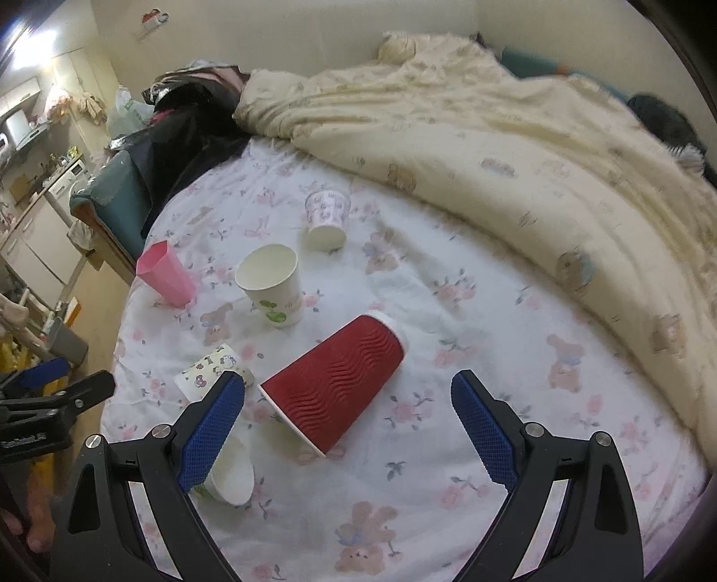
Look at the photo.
What's the depth of the red cup at (336,381) in this frame? No need to be exact.
8 inches
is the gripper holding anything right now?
no, its jaws are open and empty.
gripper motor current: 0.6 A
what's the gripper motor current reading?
the gripper motor current is 0.6 A.
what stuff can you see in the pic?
several cups, a duvet, a patterned sheet, a black bag or jacket, kitchen cabinets
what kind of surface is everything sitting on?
it's a bed with a white sheet that has a pink floral and teddy bear print.
Is the cream duvet at (516,157) nearer the camera than the green-and-white cup at (229,477), or is it the reverse?
The green-and-white cup
